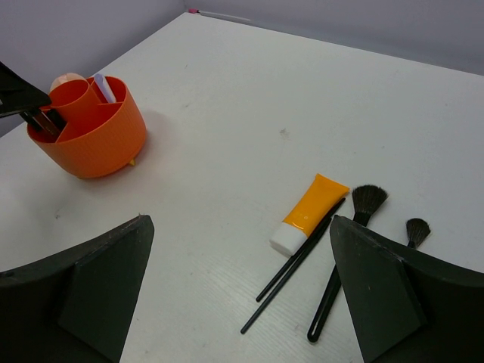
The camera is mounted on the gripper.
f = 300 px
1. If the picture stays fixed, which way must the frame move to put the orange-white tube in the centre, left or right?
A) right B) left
A
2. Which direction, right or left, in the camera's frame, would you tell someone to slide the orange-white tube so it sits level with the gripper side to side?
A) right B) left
B
